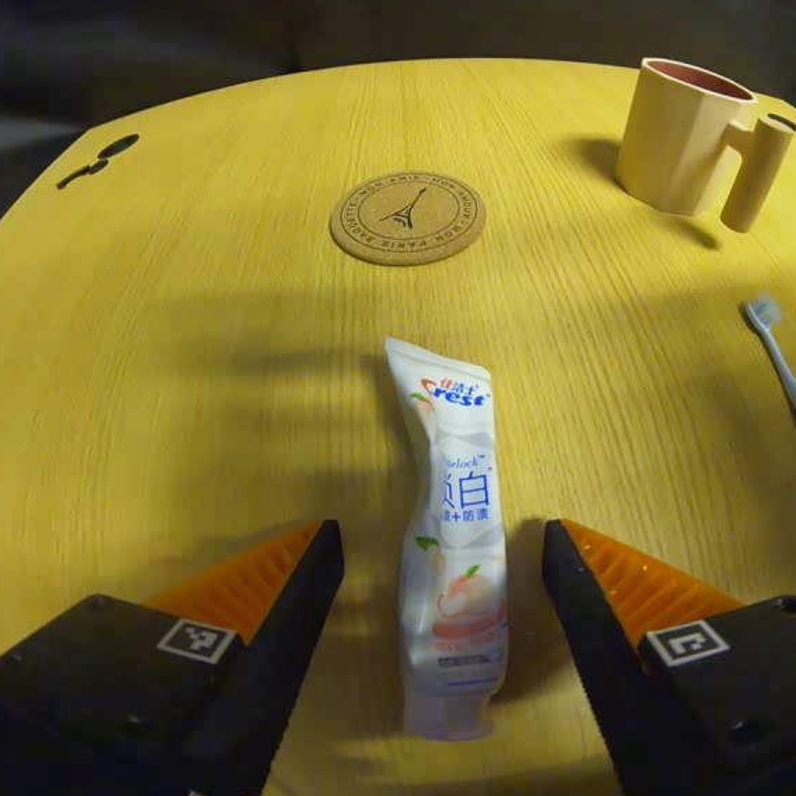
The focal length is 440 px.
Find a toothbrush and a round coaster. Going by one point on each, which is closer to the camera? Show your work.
Toothbrush: pixel (759, 312), depth ≈ 20.2 cm
Round coaster: pixel (408, 218), depth ≈ 24.8 cm
Comparison: 20.2 < 24.8
Closer: toothbrush
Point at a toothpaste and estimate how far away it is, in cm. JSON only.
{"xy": [451, 416], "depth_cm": 14.8}
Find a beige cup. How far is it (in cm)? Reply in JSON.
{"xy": [691, 118], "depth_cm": 19.9}
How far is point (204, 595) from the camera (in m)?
0.09
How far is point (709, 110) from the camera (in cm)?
18.7
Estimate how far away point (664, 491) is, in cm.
15.6
